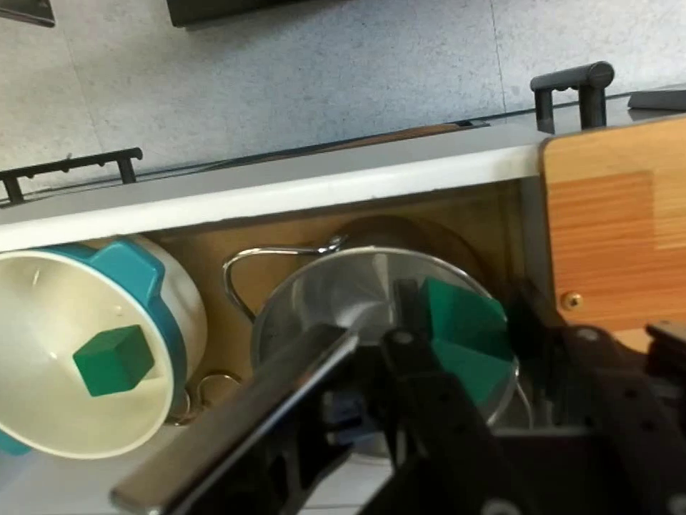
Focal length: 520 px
### From the camera, how far is the steel pot located at column 349, row 285?
251 millimetres.

### What is the depth value of the spot at column 299, row 312?
260 millimetres.

### Relative to the camera, is the spot at column 71, row 39 nearer than the spot at column 484, row 239?
No.

### camera to the spot at column 666, row 454 distance pls
75 millimetres.

### Next, the distance between the steel pot located at column 349, row 285 and the spot at column 484, row 239.
84 millimetres.

### Can you tell me whether the spot at column 645, row 243 or the spot at column 449, row 235 is closer to the camera?
The spot at column 645, row 243.

